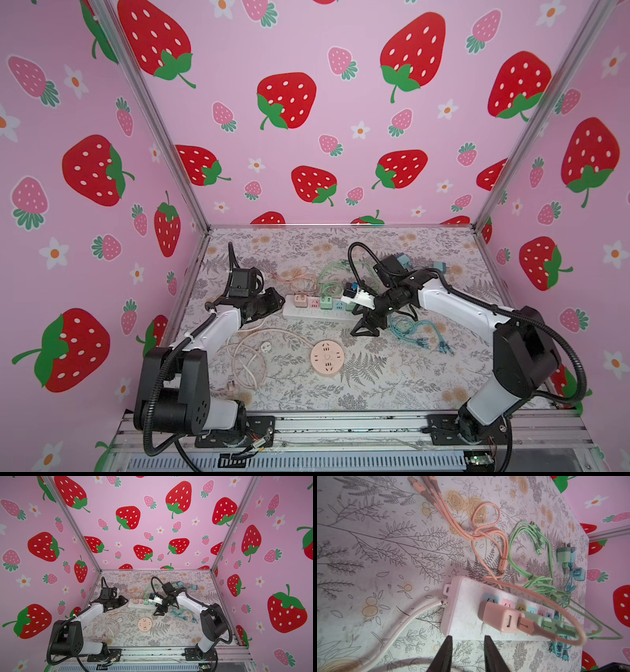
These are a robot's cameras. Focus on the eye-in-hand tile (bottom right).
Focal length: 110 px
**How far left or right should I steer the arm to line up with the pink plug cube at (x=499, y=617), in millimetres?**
Right: 36 millimeters

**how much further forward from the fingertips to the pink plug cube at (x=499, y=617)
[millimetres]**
Approx. 31 millimeters

